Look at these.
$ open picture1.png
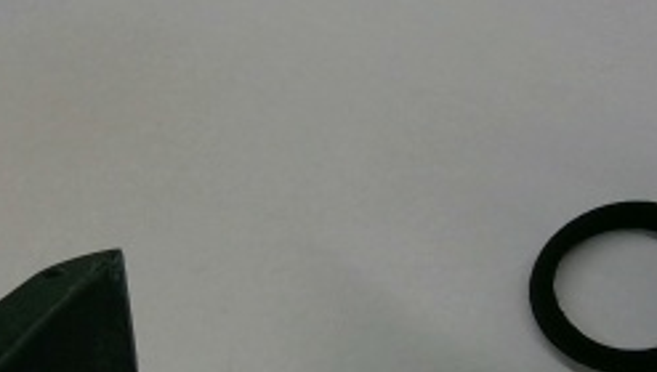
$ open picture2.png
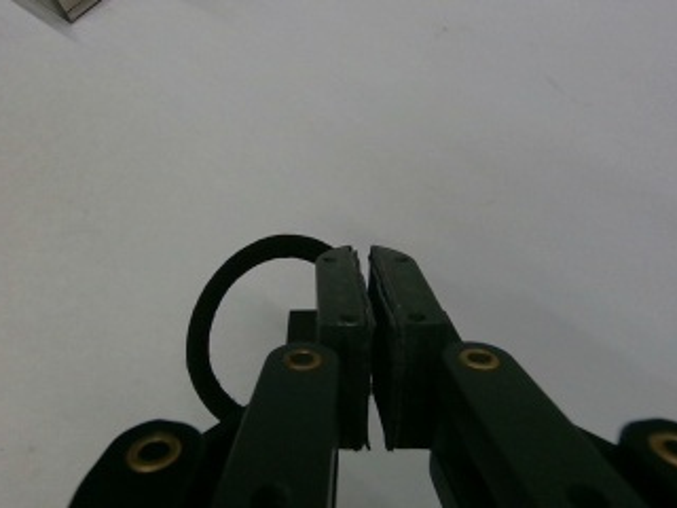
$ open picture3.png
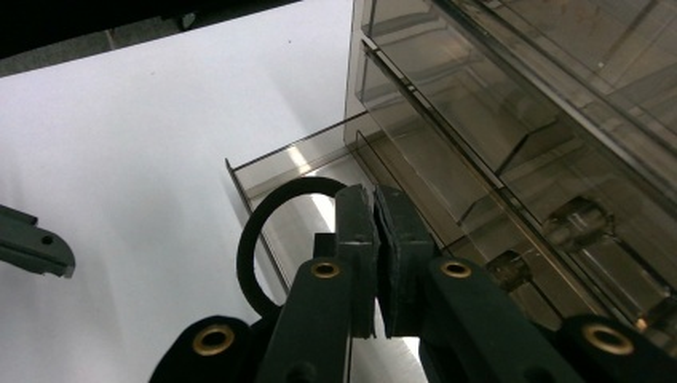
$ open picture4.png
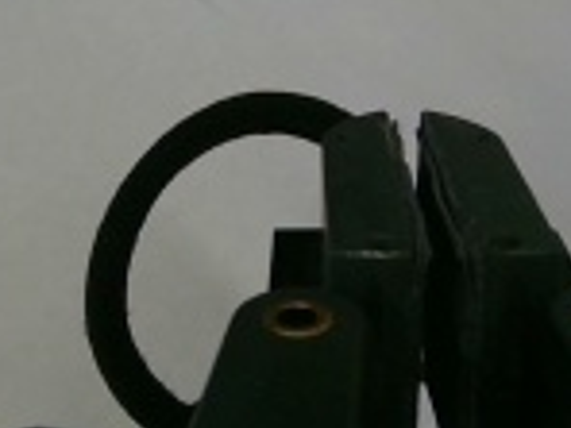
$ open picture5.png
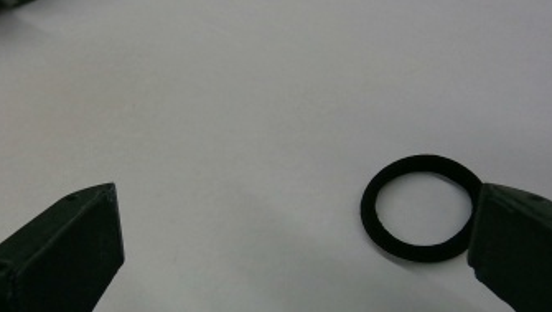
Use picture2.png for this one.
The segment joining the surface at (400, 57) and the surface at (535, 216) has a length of 0.099 m.
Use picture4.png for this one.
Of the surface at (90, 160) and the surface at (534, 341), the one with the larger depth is the surface at (90, 160).
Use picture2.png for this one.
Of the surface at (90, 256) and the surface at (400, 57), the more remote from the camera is the surface at (400, 57).
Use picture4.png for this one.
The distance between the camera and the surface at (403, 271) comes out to 0.076 m.
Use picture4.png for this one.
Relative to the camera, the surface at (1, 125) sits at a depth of 0.207 m.
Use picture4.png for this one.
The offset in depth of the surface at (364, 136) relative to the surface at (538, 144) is -0.103 m.
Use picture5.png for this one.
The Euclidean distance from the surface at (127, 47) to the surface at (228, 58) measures 0.085 m.
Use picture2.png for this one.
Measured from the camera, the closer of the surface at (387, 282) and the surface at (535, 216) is the surface at (387, 282).
